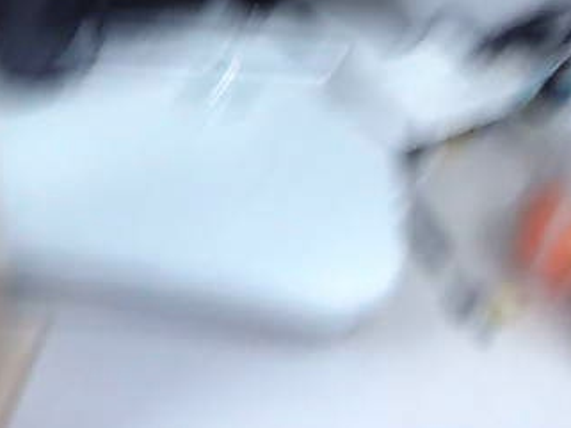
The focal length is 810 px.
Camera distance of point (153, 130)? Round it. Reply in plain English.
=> From the viewpoint of this photo, point (153, 130) is 64 centimetres away.
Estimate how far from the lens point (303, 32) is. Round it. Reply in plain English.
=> The camera depth at point (303, 32) is 81 centimetres.
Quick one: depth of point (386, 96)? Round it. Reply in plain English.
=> Relative to the camera, point (386, 96) sits at a depth of 68 centimetres.
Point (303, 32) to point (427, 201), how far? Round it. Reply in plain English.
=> From point (303, 32) to point (427, 201) it is 24 centimetres.
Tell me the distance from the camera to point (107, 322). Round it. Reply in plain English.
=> The camera depth at point (107, 322) is 54 centimetres.
